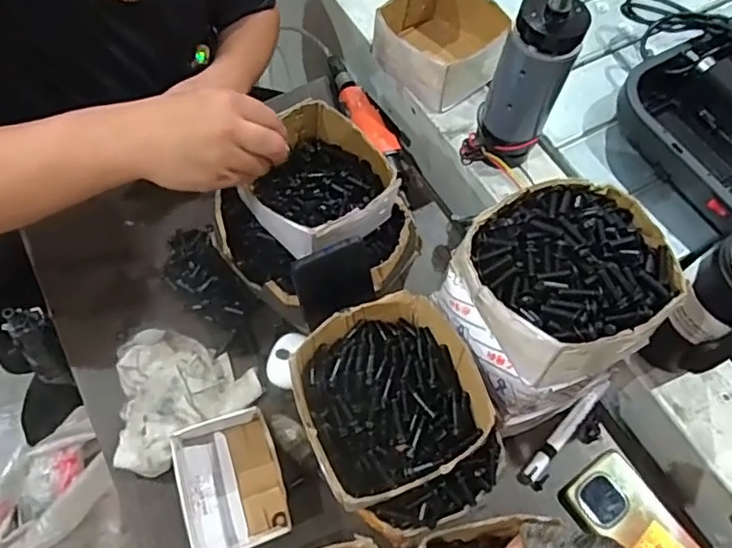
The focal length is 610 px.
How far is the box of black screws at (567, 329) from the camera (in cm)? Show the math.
Edges: (463, 336), (663, 231)
Actual span parallel to the image plane ≈ 19.4 cm
Span in the image = sqrt((663 - 463)^2 + (336 - 231)^2) = 226 px
Depth = focal length * actual span / span in the image = 610 * 19.4 / 226 = 52.4 cm
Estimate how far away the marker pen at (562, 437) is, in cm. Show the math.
Edges: (605, 373), (527, 486)
Actual span parallel to the image plane ≈ 14.5 cm
Span in the image = sqrt((605 - 527)^2 + (486 - 373)^2) = 137 px
Depth = focal length * actual span / span in the image = 610 * 14.5 / 137 = 64.6 cm
